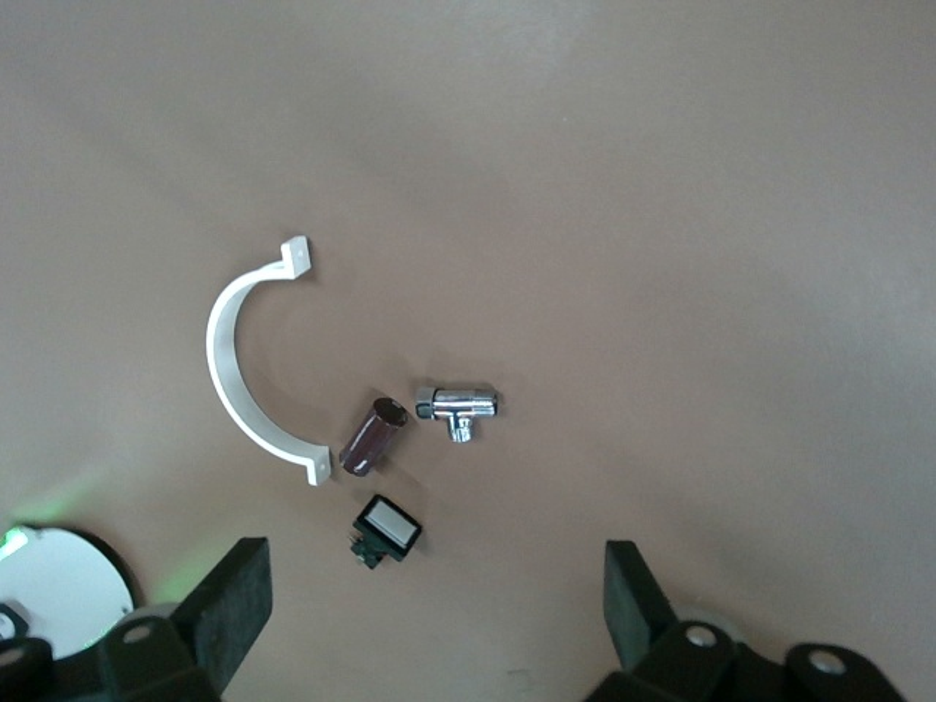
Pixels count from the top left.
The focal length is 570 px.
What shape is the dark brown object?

A cylinder

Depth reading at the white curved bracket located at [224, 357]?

~46.1 cm

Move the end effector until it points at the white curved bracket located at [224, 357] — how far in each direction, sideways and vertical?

19.3 cm left and 3.6 cm up

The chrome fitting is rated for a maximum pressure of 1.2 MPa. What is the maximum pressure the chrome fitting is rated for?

1.2 MPa

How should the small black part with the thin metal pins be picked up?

By its body, avoiding the pins

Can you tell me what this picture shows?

A white curved bracket, a dark brown cylinder, a shiny metal T-shaped fitting and a small black part with a pale rectangular top lie on a plain brownish-grey surface, with black gripper fingers at the bottom and part of a round white device at the lower left.

